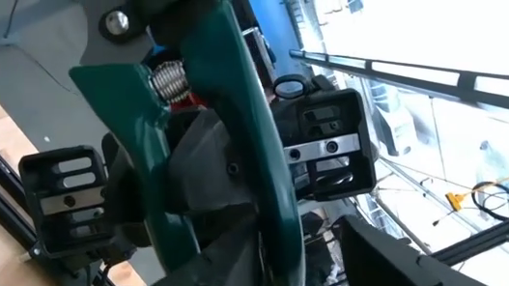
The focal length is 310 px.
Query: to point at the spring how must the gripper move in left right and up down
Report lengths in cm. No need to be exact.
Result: left: 4, up: 5
